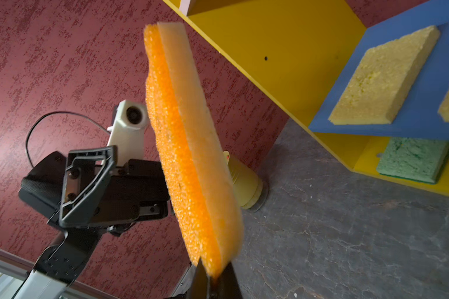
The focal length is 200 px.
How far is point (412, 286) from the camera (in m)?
0.244
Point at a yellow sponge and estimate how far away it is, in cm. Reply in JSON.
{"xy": [375, 94], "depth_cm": 24.0}
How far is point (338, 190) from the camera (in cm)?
39.3
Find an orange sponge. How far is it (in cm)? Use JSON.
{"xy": [194, 165], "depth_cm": 7.6}
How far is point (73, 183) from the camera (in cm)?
18.3
